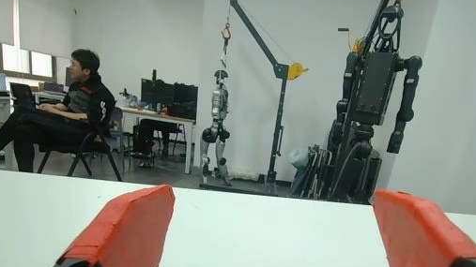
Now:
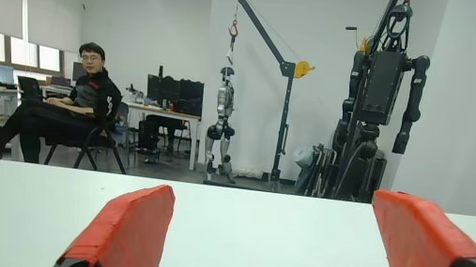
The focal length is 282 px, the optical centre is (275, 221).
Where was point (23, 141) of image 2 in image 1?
[16, 149]
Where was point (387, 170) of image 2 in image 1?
[382, 170]
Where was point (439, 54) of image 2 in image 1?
[431, 54]
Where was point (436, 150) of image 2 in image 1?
[430, 149]
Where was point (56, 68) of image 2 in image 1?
[49, 74]
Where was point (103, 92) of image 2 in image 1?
[96, 97]
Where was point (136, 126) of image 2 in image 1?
[130, 131]
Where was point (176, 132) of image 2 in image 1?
[171, 136]
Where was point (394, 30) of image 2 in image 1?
[386, 31]
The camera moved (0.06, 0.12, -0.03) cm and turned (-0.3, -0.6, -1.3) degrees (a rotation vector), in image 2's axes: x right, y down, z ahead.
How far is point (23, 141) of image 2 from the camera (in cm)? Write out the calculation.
In image 1: (16, 149)
Lens distortion: small
With the camera's turn undone = (16, 149) rotated by (0.3, 0.6, 1.3) degrees = (23, 142)
Parallax in y = 142 − 141 = 1 px, too small to triangulate
Depth by eye ≈ 207.7 cm
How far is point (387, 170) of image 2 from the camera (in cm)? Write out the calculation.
In image 1: (382, 170)
Lens distortion: small
With the camera's turn undone = (382, 170) rotated by (0.3, 0.6, 1.3) degrees = (387, 171)
Parallax in y = 171 − 170 = 1 px, too small to triangulate
Depth by eye ≈ 276.6 cm
